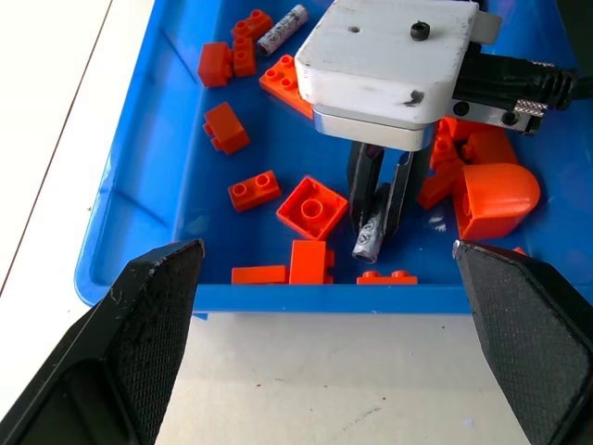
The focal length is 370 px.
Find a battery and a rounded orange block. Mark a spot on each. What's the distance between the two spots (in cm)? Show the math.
Battery: at (293, 20), depth ≈ 26.3 cm
Rounded orange block: at (495, 195), depth ≈ 17.0 cm
Offset across the image ≈ 16.5 cm
Depth offset = 26.3 − 17.0 = 9.3 cm
Total distance = √(offset across the image² + depth offset²) = √(16.5² + 9.3²) = 18.9 cm
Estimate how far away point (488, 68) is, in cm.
12.6
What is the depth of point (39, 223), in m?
0.236
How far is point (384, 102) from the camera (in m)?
0.103
